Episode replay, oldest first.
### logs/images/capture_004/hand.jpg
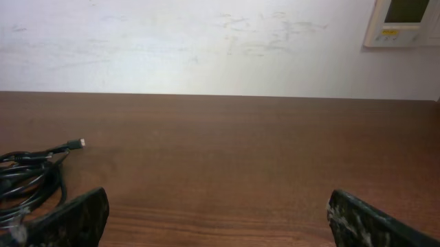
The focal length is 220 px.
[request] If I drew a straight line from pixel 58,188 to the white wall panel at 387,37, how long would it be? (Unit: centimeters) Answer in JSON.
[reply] {"result_cm": 72.8}
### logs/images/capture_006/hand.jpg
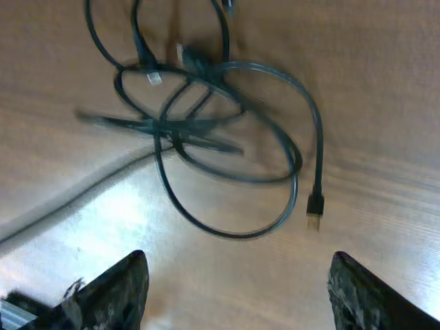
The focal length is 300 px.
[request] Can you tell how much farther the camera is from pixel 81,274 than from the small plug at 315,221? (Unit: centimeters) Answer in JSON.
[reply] {"result_cm": 16.4}
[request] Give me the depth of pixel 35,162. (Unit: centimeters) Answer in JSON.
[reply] {"result_cm": 42.2}
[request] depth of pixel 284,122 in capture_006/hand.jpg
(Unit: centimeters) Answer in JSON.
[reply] {"result_cm": 27.1}
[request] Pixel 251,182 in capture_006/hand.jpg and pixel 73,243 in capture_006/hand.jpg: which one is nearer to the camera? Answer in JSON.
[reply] {"result": "pixel 251,182 in capture_006/hand.jpg"}
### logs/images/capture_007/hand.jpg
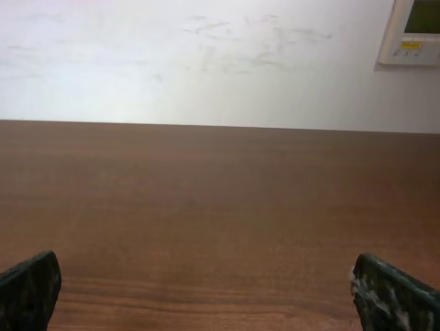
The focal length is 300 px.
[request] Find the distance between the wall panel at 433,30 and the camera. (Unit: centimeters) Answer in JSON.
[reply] {"result_cm": 53.9}
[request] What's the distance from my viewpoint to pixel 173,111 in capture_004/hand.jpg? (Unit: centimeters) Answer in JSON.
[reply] {"result_cm": 54.1}
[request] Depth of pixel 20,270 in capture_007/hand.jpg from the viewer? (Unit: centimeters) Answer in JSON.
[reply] {"result_cm": 7.4}
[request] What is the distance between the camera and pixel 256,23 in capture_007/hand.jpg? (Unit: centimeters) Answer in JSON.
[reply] {"result_cm": 53.0}
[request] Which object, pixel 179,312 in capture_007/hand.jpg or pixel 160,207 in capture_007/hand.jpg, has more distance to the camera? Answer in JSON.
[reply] {"result": "pixel 160,207 in capture_007/hand.jpg"}
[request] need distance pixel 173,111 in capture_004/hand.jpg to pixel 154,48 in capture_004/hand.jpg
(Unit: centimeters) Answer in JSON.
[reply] {"result_cm": 17.8}
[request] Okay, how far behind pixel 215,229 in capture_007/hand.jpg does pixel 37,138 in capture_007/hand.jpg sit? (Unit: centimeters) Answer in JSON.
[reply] {"result_cm": 18.0}
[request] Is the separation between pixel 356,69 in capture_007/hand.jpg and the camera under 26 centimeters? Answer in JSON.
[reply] {"result": false}
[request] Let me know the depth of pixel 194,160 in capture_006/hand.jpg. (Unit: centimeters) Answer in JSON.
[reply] {"result_cm": 32.0}
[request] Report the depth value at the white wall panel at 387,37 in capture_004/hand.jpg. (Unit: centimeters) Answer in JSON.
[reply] {"result_cm": 52.3}
